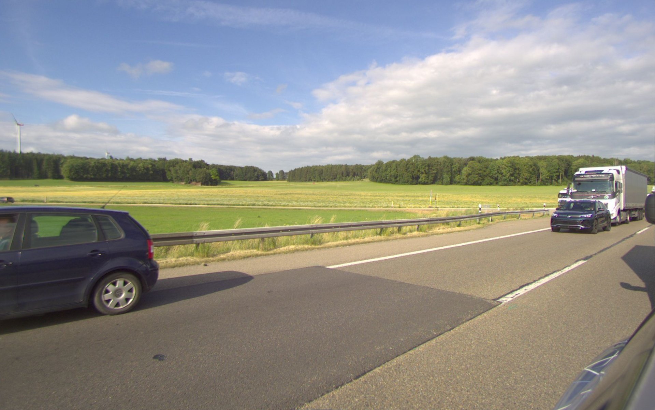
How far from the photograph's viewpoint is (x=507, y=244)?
40.1 ft

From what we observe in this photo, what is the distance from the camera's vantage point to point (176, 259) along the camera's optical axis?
832 cm

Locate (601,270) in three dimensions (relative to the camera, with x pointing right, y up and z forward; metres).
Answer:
(6.09, -1.47, 7.41)

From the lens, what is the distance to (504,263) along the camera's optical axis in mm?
8216

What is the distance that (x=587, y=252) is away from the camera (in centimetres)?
1003

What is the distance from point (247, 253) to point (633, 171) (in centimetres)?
2883

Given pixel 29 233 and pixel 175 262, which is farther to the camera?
pixel 175 262

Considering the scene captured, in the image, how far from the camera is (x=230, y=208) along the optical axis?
65.2 meters

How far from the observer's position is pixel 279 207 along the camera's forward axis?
214 feet

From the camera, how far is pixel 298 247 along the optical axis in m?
10.8

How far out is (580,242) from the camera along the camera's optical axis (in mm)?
12747

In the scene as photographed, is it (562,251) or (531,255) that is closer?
(531,255)

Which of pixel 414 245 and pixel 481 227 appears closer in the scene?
pixel 414 245

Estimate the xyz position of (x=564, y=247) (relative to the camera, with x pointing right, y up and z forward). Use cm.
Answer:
(791, -148, 1110)

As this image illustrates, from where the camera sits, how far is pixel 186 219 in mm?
41556

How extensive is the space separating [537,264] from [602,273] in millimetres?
1261

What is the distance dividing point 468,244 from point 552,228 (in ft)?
34.4

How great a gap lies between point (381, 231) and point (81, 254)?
1156 centimetres

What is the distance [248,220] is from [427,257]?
112 feet

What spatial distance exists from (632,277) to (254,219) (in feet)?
127

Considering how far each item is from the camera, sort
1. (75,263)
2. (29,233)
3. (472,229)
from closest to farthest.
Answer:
(75,263), (29,233), (472,229)

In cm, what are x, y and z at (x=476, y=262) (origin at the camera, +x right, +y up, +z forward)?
(380, -147, 841)

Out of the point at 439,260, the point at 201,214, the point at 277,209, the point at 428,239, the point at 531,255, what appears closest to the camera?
the point at 439,260
